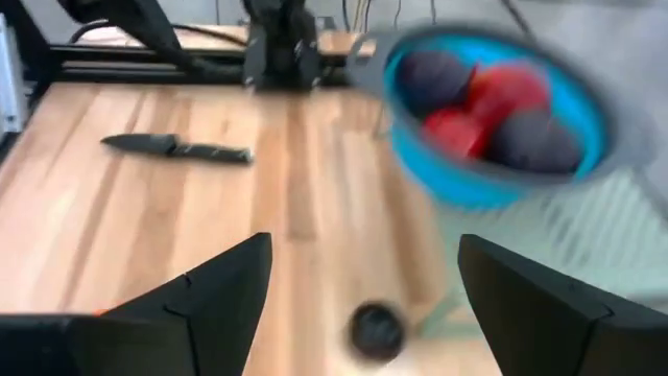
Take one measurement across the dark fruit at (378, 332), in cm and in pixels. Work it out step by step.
Physical size ≈ 5.2 cm
Opposite edges: (349, 332), (404, 332)
Size in pixels = 404 - 349 = 55 px
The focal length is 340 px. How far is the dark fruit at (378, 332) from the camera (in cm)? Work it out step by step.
Depth = focal length * physical size / size in pixels = 340 * 5.2 / 55 = 32.1 cm
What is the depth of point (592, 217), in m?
0.35
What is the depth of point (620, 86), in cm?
202.3
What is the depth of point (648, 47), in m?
2.32
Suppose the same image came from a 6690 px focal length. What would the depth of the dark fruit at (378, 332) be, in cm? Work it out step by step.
Depth = focal length * physical size / size in pixels = 6690 * 5.2 / 55 = 632.5 cm
